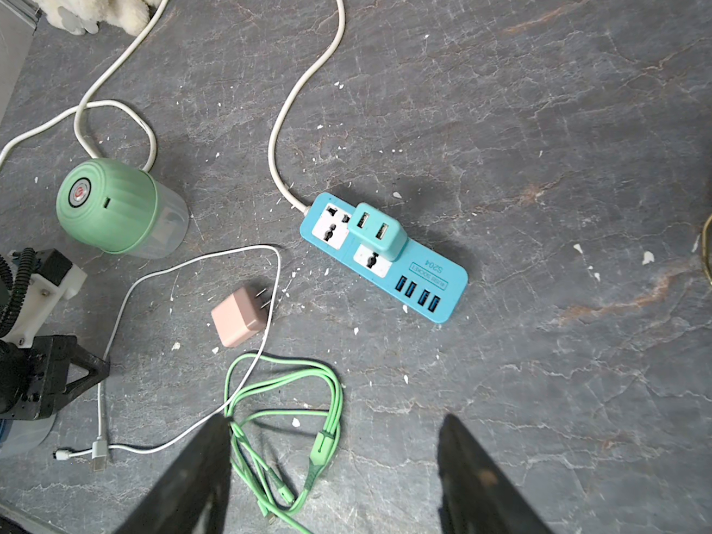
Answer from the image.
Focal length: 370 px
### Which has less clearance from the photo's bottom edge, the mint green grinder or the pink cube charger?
The pink cube charger.

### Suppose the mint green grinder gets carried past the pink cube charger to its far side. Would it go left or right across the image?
Right.

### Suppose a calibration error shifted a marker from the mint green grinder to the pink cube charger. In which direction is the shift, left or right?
Right.

